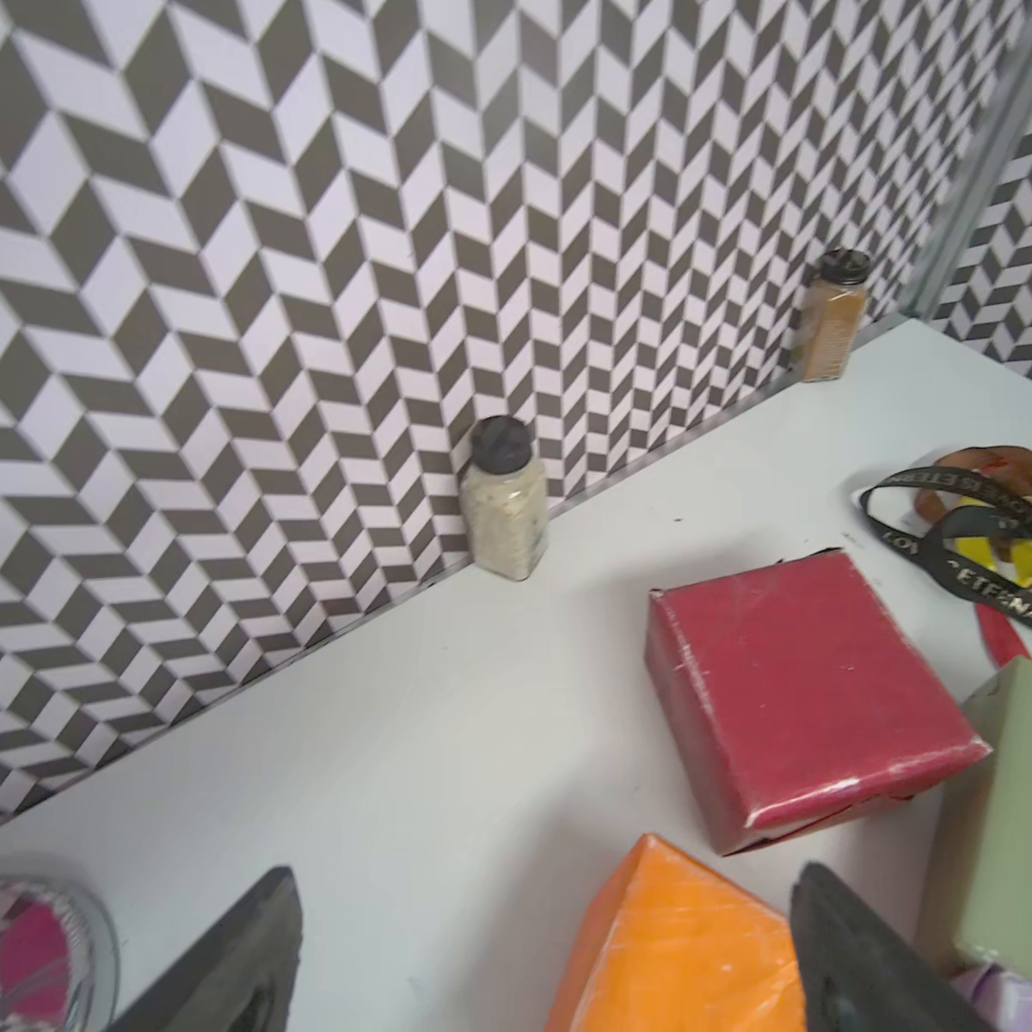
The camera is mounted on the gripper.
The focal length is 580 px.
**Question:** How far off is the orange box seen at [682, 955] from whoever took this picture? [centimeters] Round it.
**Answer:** Approximately 24 cm.

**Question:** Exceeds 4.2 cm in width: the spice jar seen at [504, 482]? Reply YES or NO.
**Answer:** YES

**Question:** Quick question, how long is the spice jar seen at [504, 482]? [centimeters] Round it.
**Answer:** close to 12 cm

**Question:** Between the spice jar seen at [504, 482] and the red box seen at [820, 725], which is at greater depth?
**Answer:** Farther: the spice jar

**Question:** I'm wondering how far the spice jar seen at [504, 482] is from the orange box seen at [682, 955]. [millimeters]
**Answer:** I get 267 mm.

